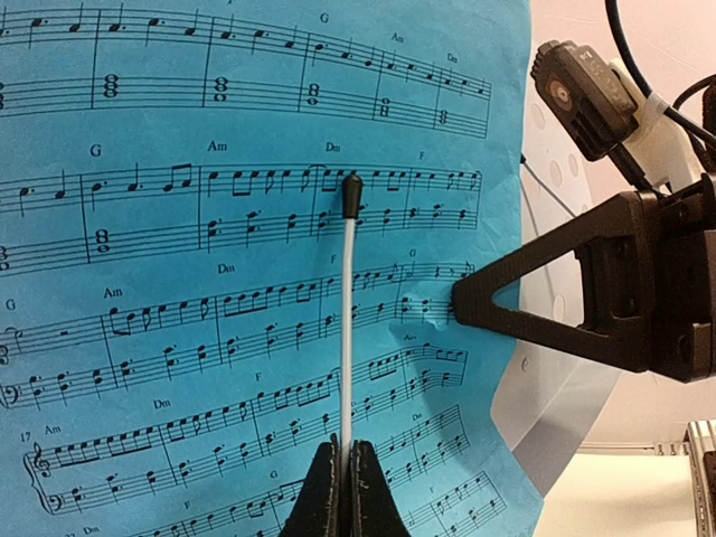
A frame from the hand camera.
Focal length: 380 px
(1) distance camera point x=625, y=448
Tell me briefly.
Solution: About 59.1 cm.
(2) Find the difference in distance from the camera, point x=361, y=88 versus point x=339, y=480. Tell me briefly.
Solution: Looks like 3.2 cm.
(3) Please report the distance between the lens and point x=537, y=35. Tell me briefly.
Solution: About 50.3 cm from the camera.
